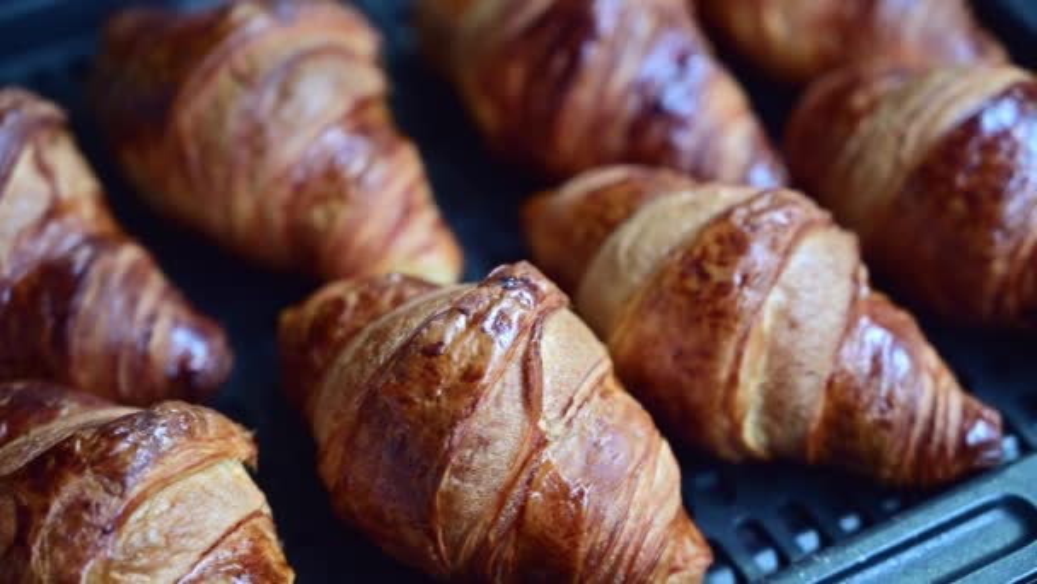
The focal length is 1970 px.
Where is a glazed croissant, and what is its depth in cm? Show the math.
Position in the image: (758, 328)
Endpoints: (536, 198), (986, 465)
Apparent size = √((986 − 536)² + (465 − 198)²) = 523 px
True size ≈ 11.5 cm
Depth = focal length × true size ÷ apparent size = 1970 × 11.5 ÷ 523 = 43.3 cm
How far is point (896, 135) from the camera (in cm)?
47.0
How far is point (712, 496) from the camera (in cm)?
44.9
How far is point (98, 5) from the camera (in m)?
0.55
